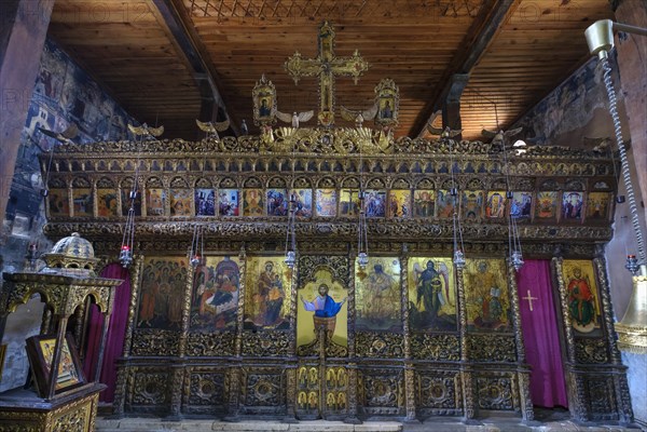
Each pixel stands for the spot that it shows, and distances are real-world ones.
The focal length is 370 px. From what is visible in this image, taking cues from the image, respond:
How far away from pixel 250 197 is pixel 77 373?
3.06 metres

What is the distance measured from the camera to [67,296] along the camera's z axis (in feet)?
11.5

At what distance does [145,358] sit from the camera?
17.8 ft

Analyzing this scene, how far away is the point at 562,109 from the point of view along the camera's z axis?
6.59 metres

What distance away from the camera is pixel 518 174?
5516 millimetres

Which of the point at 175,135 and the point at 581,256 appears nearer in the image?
the point at 581,256

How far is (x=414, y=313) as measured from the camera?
565cm

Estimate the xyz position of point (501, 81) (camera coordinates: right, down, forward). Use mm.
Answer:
(3267, -2458, 6711)

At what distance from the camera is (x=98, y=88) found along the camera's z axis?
678 centimetres

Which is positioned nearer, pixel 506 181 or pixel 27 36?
pixel 27 36

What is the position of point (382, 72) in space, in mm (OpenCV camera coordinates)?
(1045, -2539, 6516)

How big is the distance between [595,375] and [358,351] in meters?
3.44

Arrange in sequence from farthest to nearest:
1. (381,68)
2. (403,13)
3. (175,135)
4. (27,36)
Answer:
(175,135) → (381,68) → (403,13) → (27,36)

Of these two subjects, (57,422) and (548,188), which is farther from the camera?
(548,188)

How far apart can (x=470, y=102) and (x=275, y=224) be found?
4835 millimetres

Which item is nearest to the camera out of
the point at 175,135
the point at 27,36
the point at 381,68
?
the point at 27,36

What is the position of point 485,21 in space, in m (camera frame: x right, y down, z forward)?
(2.29, -2.75, 5.18)

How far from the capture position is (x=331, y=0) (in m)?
4.99

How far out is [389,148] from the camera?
5.48 metres

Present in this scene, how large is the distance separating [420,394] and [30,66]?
601 cm

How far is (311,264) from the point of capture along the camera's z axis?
5820mm

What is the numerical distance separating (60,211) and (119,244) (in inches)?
38.2

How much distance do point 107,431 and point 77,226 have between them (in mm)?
2957
